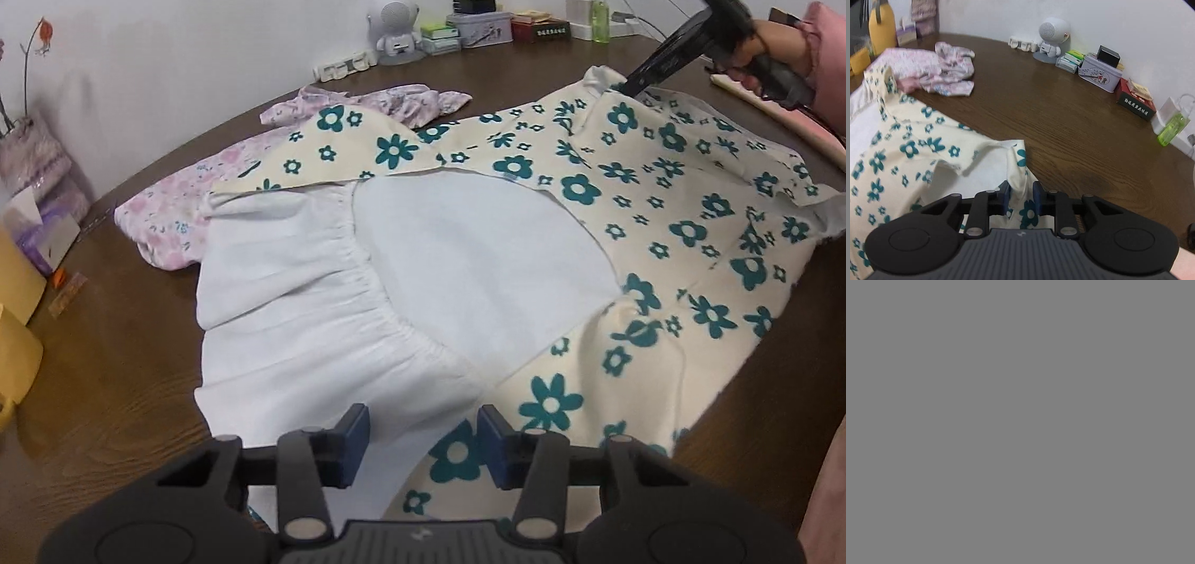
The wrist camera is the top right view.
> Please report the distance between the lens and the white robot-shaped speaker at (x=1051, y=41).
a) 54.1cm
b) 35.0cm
b
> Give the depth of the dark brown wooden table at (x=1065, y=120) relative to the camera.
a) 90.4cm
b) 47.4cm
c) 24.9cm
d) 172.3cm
c
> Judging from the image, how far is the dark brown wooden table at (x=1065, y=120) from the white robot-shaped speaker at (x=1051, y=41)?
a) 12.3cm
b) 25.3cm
b
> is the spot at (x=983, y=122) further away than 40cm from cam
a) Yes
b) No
b
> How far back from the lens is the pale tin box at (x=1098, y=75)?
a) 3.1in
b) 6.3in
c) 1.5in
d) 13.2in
d
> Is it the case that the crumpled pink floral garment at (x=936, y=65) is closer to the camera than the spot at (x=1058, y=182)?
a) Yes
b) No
b
